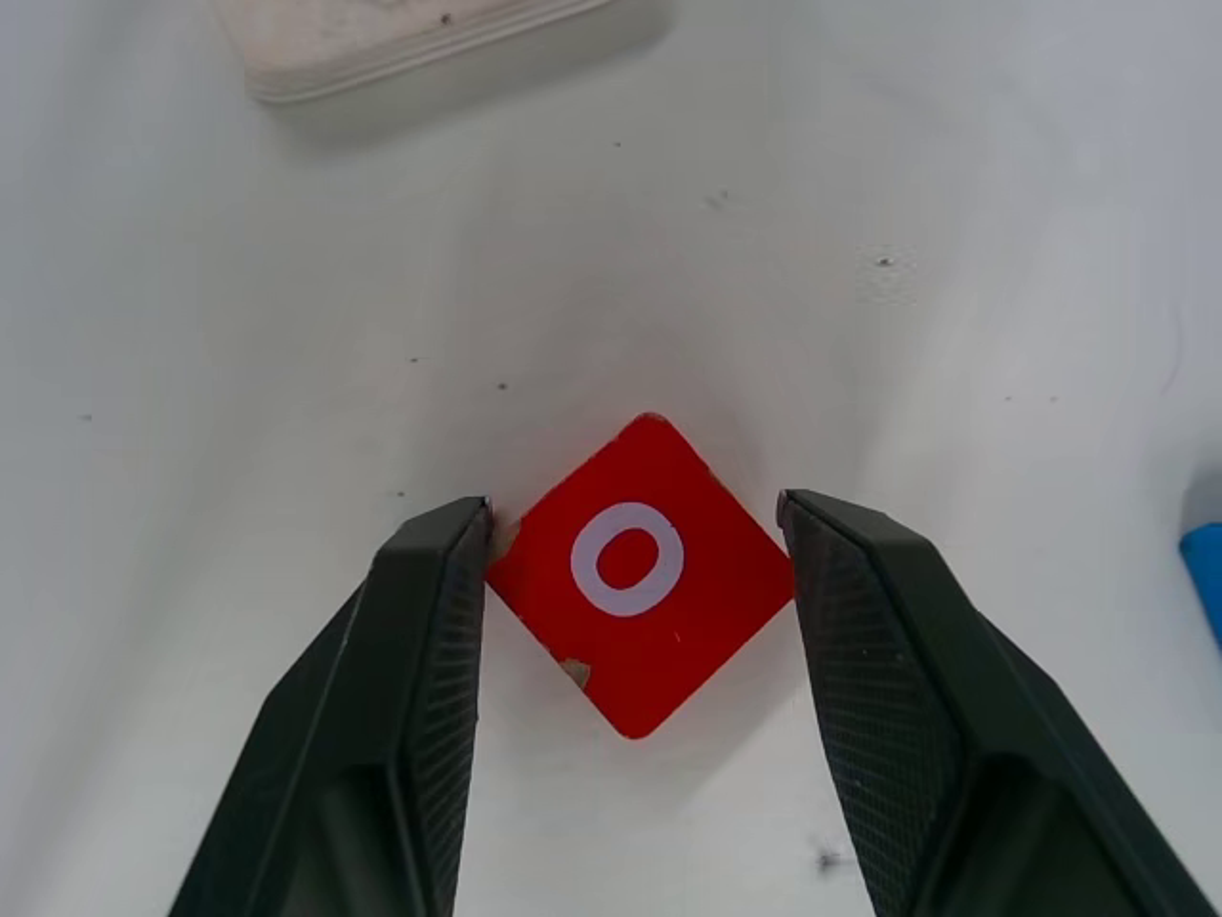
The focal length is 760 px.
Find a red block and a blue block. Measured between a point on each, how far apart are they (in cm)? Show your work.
Red block: pixel (638, 572), depth ≈ 10.3 cm
Blue block: pixel (1203, 543), depth ≈ 11.8 cm
Gap across the image ≈ 9.1 cm
Depth gap = 11.8 − 10.3 = 1.5 cm
Straight-line distance = √(gap across the image² + depth gap²) = √(9.1² + 1.5²) = 9.2 cm
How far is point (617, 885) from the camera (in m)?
0.097
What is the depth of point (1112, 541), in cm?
11.9
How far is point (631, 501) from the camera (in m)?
0.104
